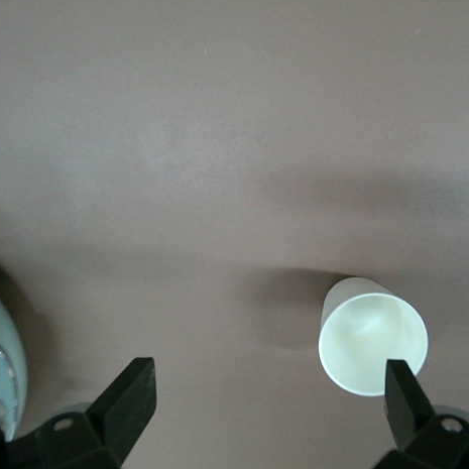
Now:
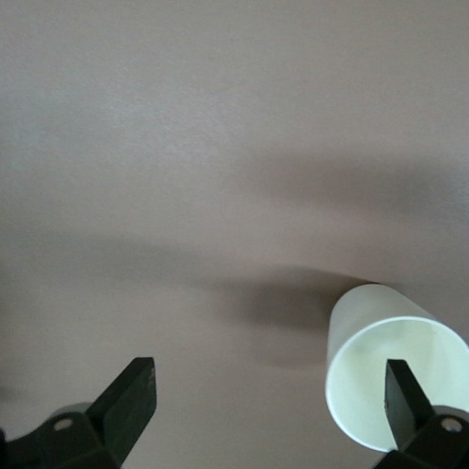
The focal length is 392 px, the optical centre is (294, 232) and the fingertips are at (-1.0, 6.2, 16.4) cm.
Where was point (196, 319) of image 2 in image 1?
[217, 312]
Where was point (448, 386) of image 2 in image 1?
[410, 352]
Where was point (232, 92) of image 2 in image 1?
[237, 140]
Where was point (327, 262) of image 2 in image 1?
[318, 261]
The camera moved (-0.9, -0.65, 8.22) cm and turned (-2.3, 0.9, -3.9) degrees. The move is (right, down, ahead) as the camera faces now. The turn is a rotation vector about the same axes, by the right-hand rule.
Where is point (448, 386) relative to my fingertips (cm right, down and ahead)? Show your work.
Match in image 1: (410, 352)
Lens distortion: small
Corrected for the turn = (410, 352) rotated by (2.3, -0.9, 3.9) degrees = (394, 342)
Disparity in x = 394 - 448 = -54 px
Pixels from centre = 394 - 294 = 100 px
Depth = (focal length * move right - pixels from centre * move ahead) / disparity = (392 * (-0.9) - 100 * 8.22) / (-54) = (-352.8 - 822) / (-54) = -1174.8 / (-54) = 21.8 cm
Right of the camera = (x - centre x) * depth / focal length = (448 - 294) * 21.8 / 392 = 8.6 cm
Down from the camera = (y - centre y) * depth / focal length = (386 - 232) * 21.8 / 392 = 8.6 cm
Offset = (right, down, depth) - fingertips = (8.6, 8.6, 21.8) - (-1.0, 6.2, 16.4) = (9.6, 2.4, 5.4) cm
If I closed now, would that point be between the fingertips? no
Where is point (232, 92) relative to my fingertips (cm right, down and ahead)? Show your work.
Match in image 1: (237, 140)
Lens distortion: small
Corrected for the turn = (237, 140) rotated by (2.3, -0.9, 3.9) degrees = (237, 119)
Disparity in y = 119 - 92 = 27 px
Pixels from centre = 119 - 232 = -113 px
Depth = (focal length * move down - pixels from centre * move ahead) / disparity = (392 * (-0.65) - (-113) * 8.22) / 27 = (-254.8 - (-928.86)) / 27 = 674.06 / 27 = 25.0 cm
Right of the camera = (x - centre x) * depth / focal length = (232 - 294) * 25.0 / 392 = -4.0 cm
Down from the camera = (y - centre y) * depth / focal length = (92 - 232) * 25.0 / 392 = -8.9 cm
Offset = (right, down, depth) - fingertips = (-4.0, -8.9, 25.0) - (-1.0, 6.2, 16.4) = (-3.0, -15.1, 8.6) cm
If I closed now, would that point be between the fingertips? no
